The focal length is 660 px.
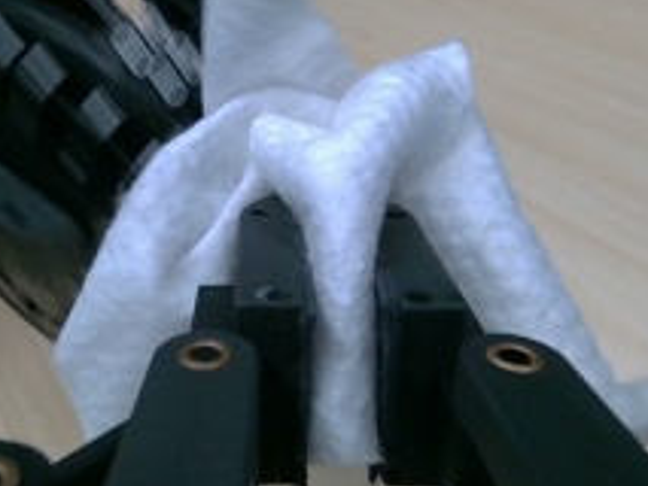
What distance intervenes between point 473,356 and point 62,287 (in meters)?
0.087

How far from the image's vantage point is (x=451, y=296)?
7.6 centimetres

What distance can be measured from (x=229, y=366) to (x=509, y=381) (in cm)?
2.7

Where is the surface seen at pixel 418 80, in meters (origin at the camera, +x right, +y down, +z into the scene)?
(0.013, -0.022, 0.090)

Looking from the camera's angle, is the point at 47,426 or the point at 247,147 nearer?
the point at 247,147

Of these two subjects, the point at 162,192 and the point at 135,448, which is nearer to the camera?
the point at 135,448

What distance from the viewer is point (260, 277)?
0.250 ft

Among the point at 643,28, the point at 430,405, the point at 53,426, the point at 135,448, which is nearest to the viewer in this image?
the point at 135,448

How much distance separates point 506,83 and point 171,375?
0.299 m

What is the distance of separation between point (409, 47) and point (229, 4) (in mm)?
265

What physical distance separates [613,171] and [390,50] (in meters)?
0.145

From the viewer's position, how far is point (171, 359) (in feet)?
0.215

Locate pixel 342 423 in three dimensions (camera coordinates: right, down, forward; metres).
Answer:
(0.002, 0.022, 0.082)

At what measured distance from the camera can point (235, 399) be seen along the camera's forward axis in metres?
0.061

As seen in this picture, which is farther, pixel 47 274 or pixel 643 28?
pixel 643 28

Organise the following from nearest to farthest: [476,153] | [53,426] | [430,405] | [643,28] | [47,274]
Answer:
[430,405], [476,153], [47,274], [53,426], [643,28]

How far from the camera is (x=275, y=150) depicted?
9.1 centimetres

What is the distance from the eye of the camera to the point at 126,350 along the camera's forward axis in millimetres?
92

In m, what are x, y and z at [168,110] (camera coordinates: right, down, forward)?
(-0.031, -0.027, 0.130)

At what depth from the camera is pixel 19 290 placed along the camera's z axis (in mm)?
136

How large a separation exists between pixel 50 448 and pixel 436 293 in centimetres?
18.7

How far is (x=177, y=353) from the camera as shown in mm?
67

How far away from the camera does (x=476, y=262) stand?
101 mm
